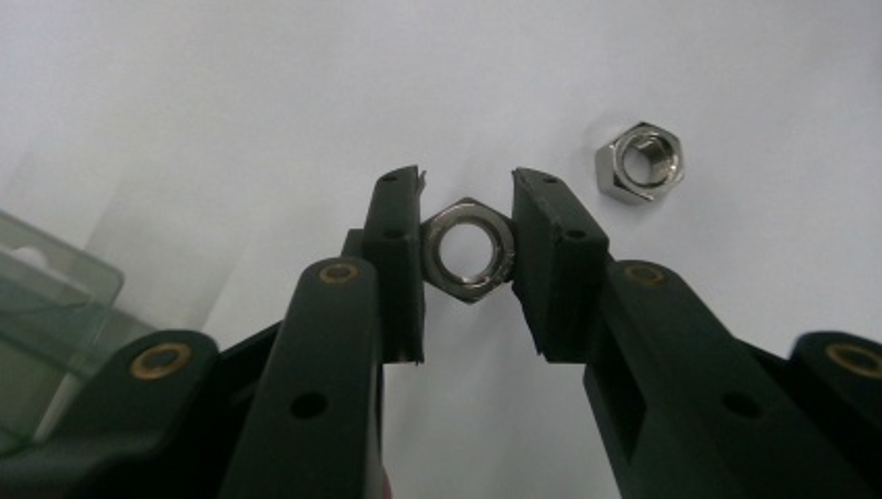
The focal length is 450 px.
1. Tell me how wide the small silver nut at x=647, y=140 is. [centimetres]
2.5 cm or so.
